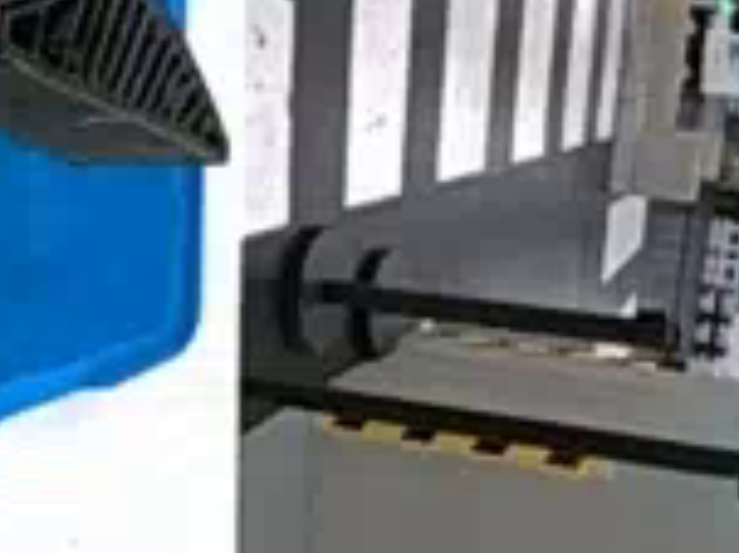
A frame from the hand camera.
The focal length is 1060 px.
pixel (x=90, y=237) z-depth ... 0.54 metres
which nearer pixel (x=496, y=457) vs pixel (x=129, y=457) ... pixel (x=129, y=457)
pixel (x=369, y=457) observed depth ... 2.78 metres
